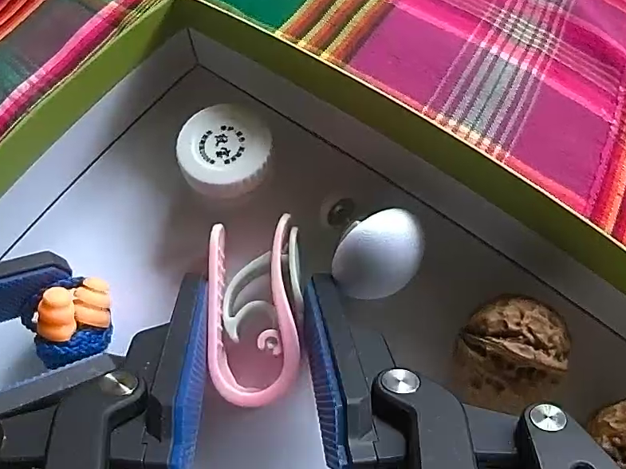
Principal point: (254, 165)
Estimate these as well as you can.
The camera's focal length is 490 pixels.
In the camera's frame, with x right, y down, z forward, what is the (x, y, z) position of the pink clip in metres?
(0.007, 0.041, 0.110)
